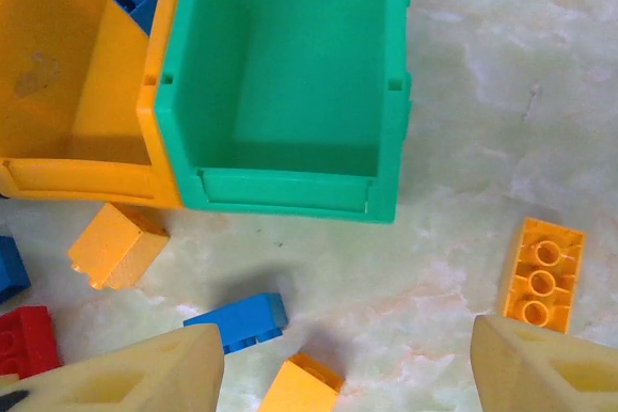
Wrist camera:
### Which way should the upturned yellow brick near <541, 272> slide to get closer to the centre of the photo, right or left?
left

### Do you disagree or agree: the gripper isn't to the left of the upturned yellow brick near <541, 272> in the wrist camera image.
disagree

